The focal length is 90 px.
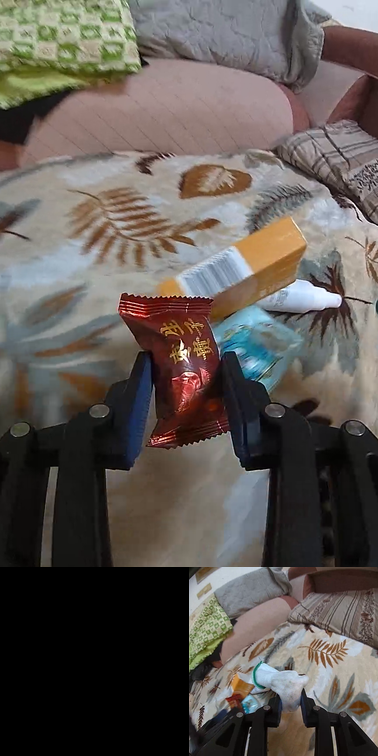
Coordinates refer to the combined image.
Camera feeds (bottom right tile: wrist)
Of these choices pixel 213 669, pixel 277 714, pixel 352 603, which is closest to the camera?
pixel 277 714

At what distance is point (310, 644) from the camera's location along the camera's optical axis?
0.990ft

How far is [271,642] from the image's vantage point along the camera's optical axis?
0.432 m

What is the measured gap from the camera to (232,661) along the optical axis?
0.471 metres

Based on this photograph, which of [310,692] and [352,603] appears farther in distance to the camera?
[352,603]

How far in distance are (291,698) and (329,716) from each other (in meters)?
0.048

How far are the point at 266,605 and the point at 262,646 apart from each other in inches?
13.51

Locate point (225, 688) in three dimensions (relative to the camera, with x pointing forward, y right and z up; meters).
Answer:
(0.311, -0.250, -0.110)

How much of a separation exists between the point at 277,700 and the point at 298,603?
70.0 cm

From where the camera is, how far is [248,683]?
20.9 cm

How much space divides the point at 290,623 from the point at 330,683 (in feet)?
1.542

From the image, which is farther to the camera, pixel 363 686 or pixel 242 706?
pixel 242 706

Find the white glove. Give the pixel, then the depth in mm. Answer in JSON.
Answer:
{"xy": [283, 683], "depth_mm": 112}

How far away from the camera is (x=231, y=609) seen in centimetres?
47.3

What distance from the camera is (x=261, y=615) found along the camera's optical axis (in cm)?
53.1

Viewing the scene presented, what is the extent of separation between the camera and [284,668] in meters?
0.275

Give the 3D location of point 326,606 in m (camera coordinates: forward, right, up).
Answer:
(0.359, 0.215, 0.292)

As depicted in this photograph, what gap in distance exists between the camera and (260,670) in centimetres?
14.3
